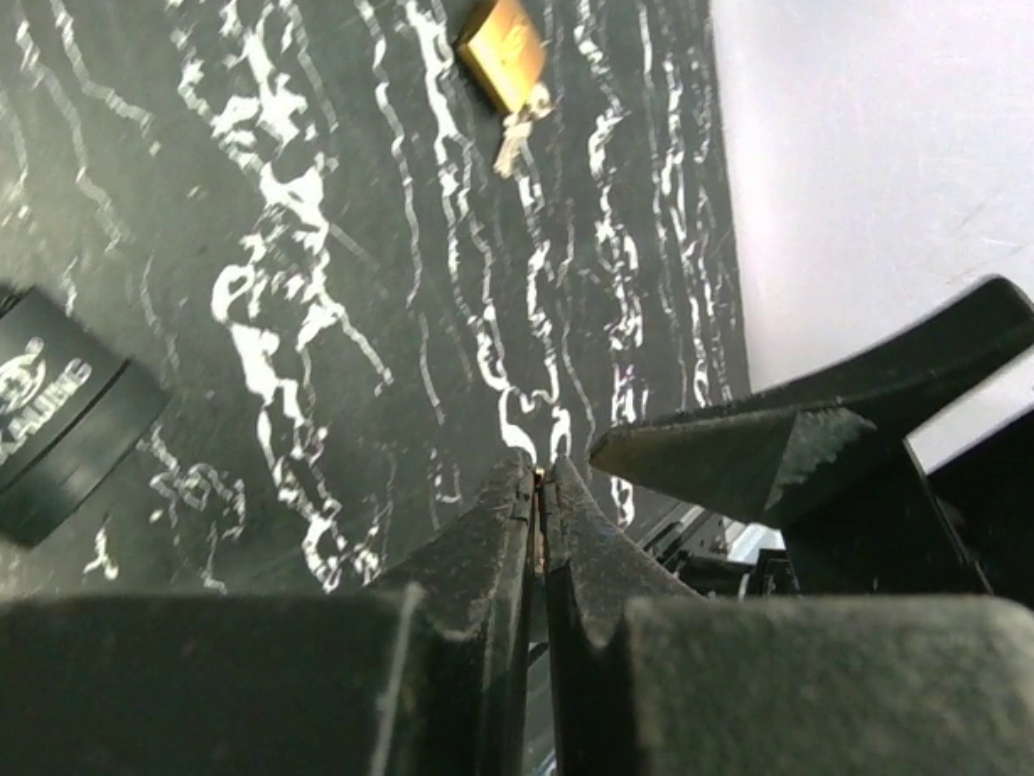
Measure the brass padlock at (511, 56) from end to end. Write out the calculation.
Actual span ≈ 4.9 cm
Edge pixels: (475, 9), (534, 87)
Span in the image = √((534 - 475)² + (87 - 9)²) = 98 px
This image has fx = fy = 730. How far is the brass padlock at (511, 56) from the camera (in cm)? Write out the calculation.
Depth = focal length × actual span / span in the image = 730 × 4.9 / 98 = 36.5 cm
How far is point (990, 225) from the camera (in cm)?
62.5
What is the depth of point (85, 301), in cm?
22.4
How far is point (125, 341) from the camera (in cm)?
23.4
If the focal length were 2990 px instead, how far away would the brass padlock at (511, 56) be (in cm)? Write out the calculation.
Depth = focal length × actual span / span in the image = 2990 × 4.9 / 98 = 149.5 cm
